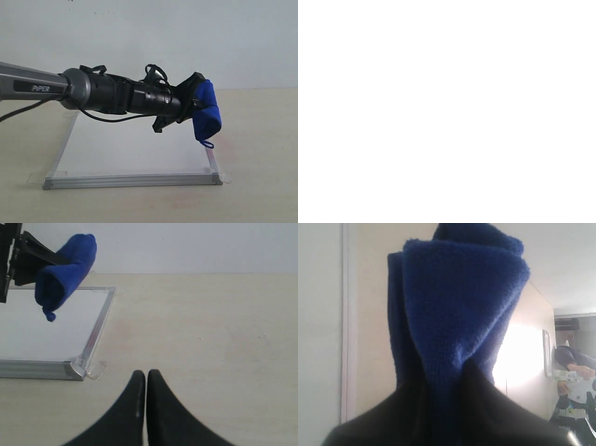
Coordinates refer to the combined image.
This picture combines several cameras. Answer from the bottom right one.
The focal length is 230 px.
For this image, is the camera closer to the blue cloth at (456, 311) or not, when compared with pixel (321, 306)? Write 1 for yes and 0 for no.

1

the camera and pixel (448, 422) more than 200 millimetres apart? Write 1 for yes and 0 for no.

0

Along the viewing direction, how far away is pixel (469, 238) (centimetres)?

12.3

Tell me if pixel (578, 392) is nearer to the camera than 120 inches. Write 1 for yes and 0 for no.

1

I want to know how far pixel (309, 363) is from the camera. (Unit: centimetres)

18.8

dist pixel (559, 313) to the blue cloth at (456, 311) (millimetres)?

1881

